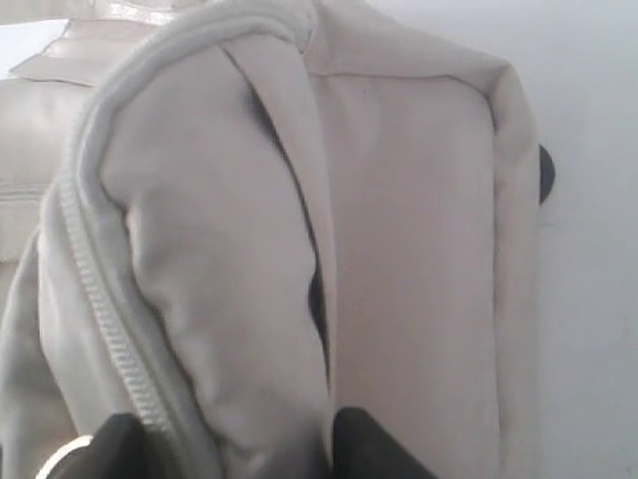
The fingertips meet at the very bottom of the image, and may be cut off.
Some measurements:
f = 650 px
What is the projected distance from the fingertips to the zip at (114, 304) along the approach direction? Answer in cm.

1.1 centimetres.

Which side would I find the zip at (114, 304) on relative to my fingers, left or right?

Left.

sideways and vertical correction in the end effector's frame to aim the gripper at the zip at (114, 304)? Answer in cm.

Left 2.2 centimetres, then up 2.9 centimetres.

